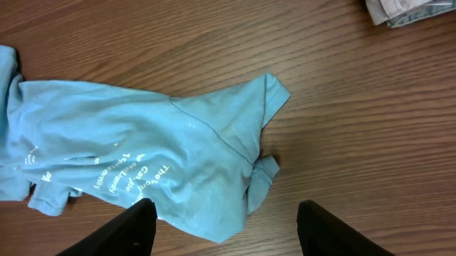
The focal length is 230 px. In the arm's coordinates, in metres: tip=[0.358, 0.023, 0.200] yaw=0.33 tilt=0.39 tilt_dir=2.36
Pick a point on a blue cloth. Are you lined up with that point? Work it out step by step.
Blue cloth: pixel (122, 144)
Going straight down, the gripper lands at: (254, 143)
Offset right in the picture ~ -0.169 m
Offset up in the picture ~ -0.007 m
Picture right, in the arm's axes = (cos(yaw), sin(yaw)) = (cos(0.33), sin(0.33)) = (0.946, 0.324)
Picture up, in the arm's axes = (-sin(yaw), cos(yaw)) = (-0.324, 0.946)
Move = offset right * picture right + offset up * picture up = -0.169 * (0.946, 0.324) + (-0.007) * (-0.324, 0.946) = (-0.158, -0.061) m
Goal = tip + move = (0.358, 0.023) + (-0.158, -0.061) = (0.200, -0.038) m
Distance to move = sqrt((-0.158)**2 + (-0.061)**2) = 0.169 m
Lined up (within 0.02 m)? 0.169 >= 0.02, so no
